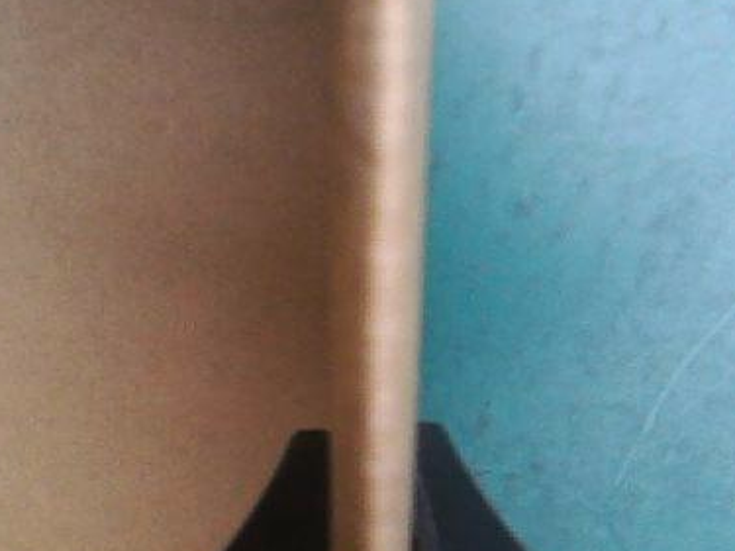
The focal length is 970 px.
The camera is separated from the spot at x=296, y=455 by 0.11 meters.
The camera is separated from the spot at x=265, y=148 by 0.16 meters.
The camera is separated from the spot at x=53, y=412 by 0.17 meters.
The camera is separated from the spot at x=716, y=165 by 0.16 meters.
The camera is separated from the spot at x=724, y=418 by 0.17 meters.
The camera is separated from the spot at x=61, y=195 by 0.16 meters.
